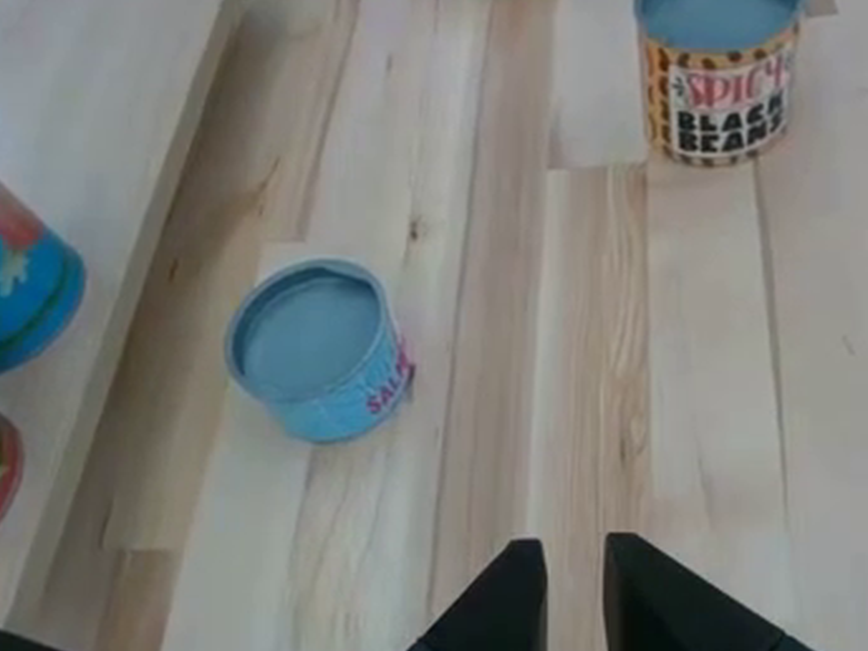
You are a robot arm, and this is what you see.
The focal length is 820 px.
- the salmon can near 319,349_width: 0.063 m
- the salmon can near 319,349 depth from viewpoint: 0.314 m
